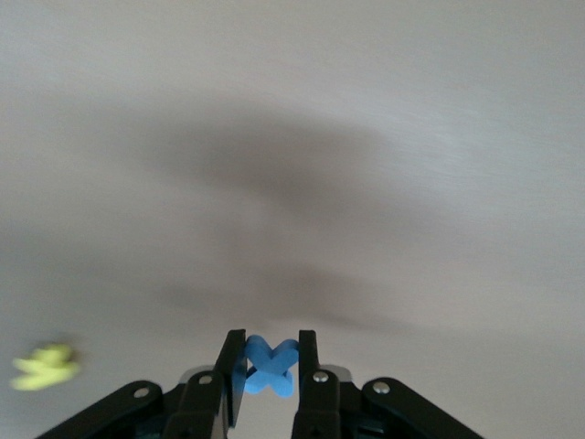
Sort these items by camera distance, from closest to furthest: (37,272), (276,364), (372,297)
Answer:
(276,364) < (372,297) < (37,272)

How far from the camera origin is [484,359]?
0.650ft

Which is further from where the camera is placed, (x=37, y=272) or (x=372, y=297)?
(x=37, y=272)

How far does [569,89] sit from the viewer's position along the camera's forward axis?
166 mm

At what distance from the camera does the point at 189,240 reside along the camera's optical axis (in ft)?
0.670

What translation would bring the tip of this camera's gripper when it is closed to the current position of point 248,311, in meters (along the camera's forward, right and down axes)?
(0.045, -0.017, -0.006)

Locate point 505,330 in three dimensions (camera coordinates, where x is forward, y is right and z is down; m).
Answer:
(0.193, 0.116, 0.060)

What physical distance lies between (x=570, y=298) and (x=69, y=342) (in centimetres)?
29.9

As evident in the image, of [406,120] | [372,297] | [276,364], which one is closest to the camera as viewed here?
[276,364]

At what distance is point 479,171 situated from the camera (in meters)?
0.178

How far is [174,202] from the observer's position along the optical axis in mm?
201

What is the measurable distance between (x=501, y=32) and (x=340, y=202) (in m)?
0.110

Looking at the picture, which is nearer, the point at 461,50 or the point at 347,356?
the point at 461,50

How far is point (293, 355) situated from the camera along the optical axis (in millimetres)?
149

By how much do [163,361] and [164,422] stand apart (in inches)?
5.13

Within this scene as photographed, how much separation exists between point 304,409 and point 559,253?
164 mm

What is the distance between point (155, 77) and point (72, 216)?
0.319 ft

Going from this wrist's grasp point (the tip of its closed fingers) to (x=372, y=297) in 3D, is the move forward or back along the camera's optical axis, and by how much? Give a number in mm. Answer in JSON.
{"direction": "forward", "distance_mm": 35}

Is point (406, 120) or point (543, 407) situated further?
point (543, 407)

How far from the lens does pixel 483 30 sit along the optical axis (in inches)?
6.49

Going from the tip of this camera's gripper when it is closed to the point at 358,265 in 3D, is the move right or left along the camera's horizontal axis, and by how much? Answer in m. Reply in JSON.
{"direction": "right", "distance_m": 0.046}

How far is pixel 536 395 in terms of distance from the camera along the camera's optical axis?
19.9 cm

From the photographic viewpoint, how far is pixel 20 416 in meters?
0.246

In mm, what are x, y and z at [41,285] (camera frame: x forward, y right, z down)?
(223, -161, 41)

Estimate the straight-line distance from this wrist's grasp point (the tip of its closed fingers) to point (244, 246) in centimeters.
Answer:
6.1

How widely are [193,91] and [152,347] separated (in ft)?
0.514

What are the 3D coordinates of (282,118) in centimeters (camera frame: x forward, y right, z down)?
(18.4, -0.6, -5.3)
